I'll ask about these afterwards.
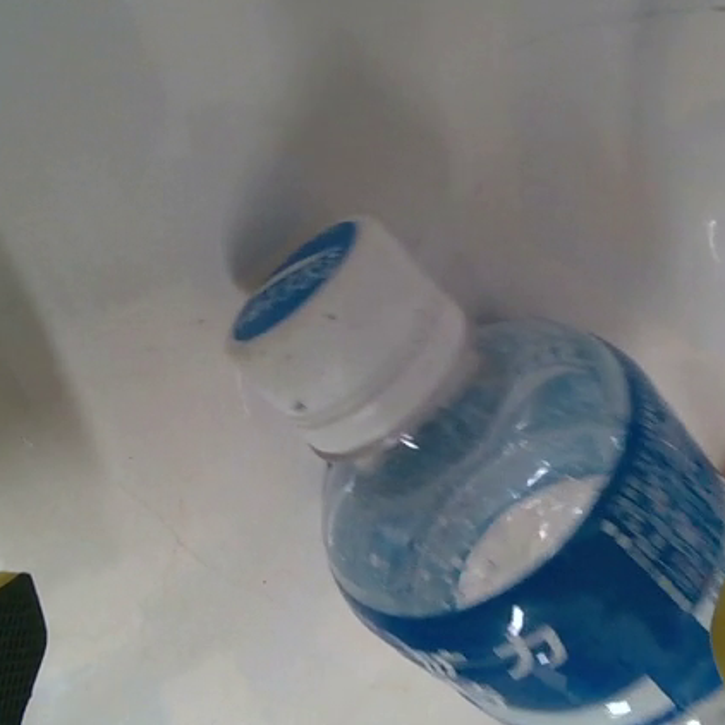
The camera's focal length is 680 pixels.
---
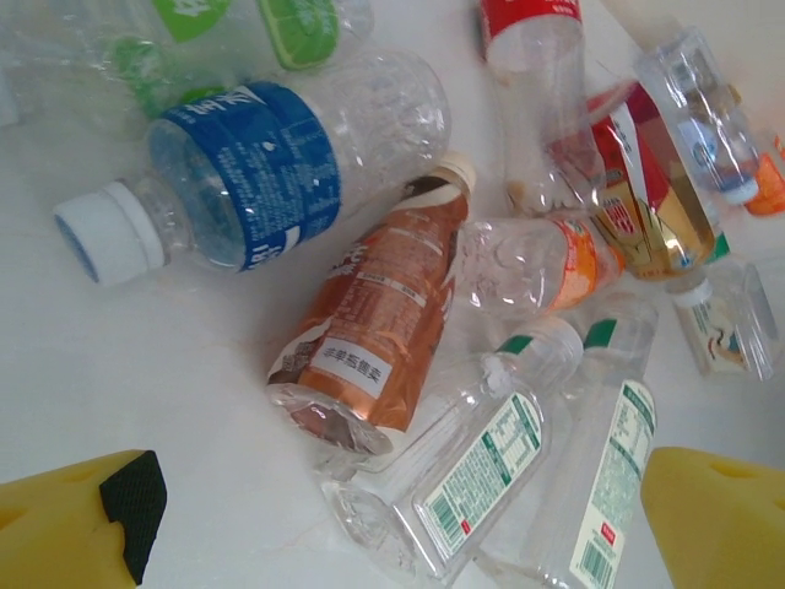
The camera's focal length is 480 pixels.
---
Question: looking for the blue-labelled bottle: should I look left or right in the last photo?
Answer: Left

